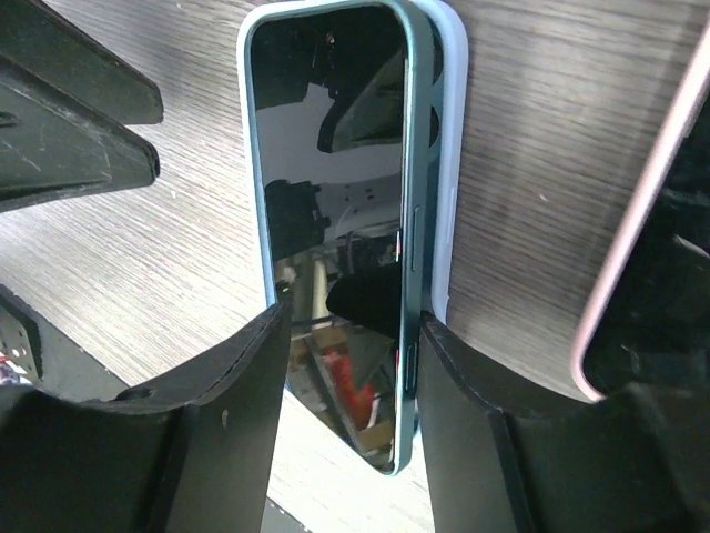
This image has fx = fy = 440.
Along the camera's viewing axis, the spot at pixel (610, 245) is 4.5 inches out.
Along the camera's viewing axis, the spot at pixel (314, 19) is 4.6 inches out.
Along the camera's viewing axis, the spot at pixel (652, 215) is 3.8 inches out.
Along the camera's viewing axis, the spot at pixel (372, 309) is 5.4 inches out.
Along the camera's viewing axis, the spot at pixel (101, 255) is 10.2 inches out.
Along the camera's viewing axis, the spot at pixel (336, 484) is 8.8 inches out.
